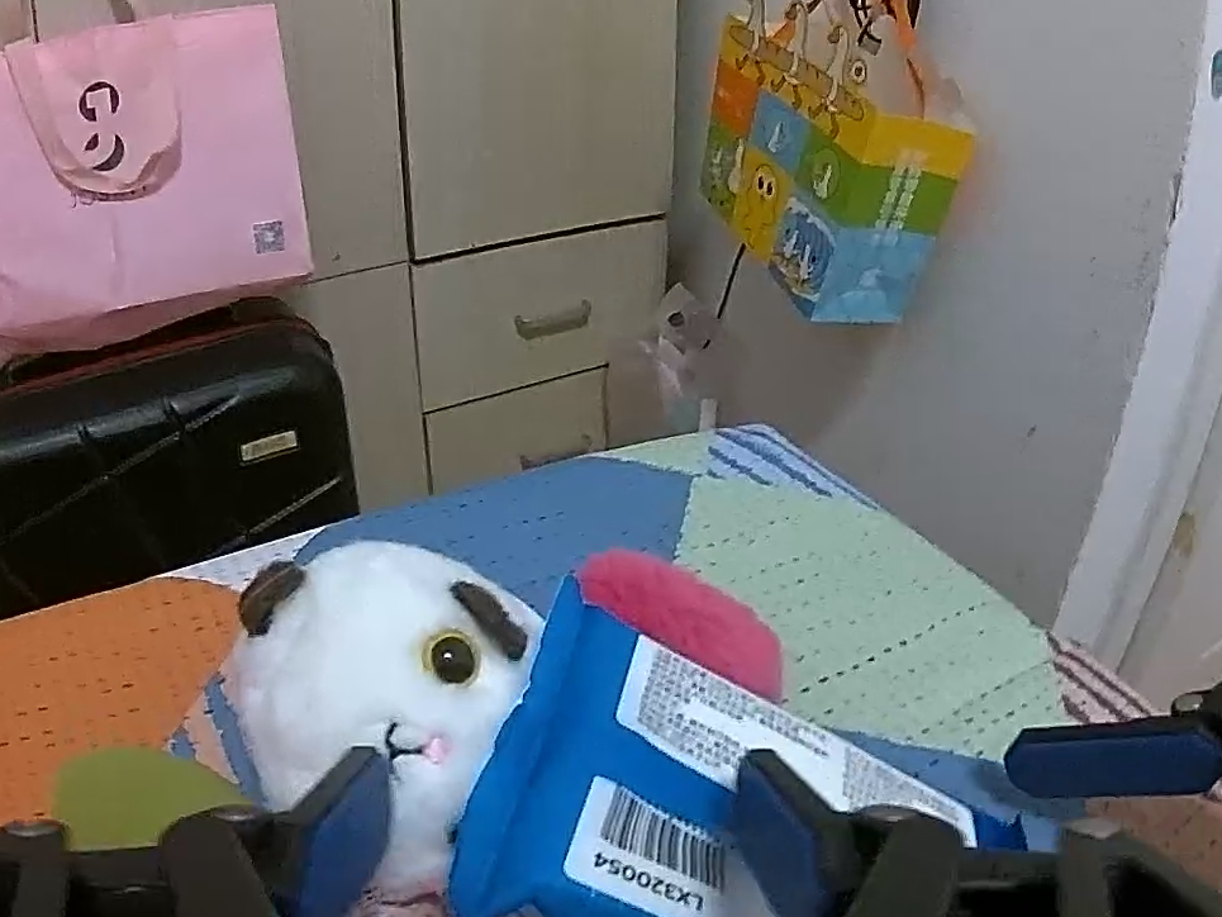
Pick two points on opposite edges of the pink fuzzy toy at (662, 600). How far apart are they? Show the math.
Real size ≈ 5.6 cm
Opposite edges: (588, 558), (783, 668)
Size in the image = sqrt((783 - 588)^2 + (668 - 558)^2) = 224 px
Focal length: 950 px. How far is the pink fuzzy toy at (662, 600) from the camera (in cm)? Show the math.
Distance = focal length * real size / size in the image = 950 * 5.6 / 224 = 23.8 cm
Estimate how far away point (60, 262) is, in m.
0.670
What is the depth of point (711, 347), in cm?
113.4
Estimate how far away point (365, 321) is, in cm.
100.2
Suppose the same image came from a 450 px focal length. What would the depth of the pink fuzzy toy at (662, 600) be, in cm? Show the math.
Distance = focal length * real size / size in the image = 450 * 5.6 / 224 = 11.2 cm
